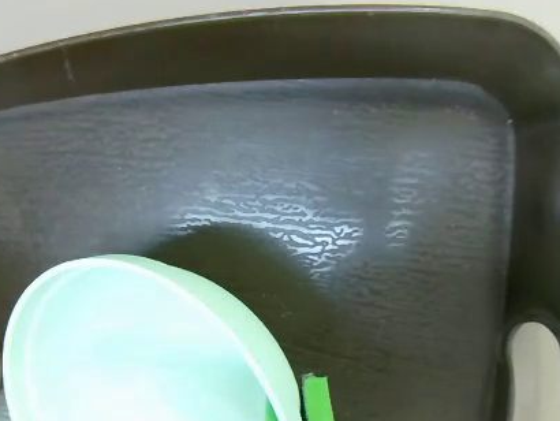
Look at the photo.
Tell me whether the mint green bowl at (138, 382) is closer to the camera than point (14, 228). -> Yes.
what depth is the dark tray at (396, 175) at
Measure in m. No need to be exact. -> Approximately 0.17 metres.
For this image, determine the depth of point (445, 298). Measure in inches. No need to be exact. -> Approximately 7 inches.
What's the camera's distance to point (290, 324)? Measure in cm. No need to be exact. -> Approximately 18 centimetres.
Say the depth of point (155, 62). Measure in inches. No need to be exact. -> Approximately 7 inches.
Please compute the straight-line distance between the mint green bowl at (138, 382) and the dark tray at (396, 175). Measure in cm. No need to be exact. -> Approximately 12 centimetres.
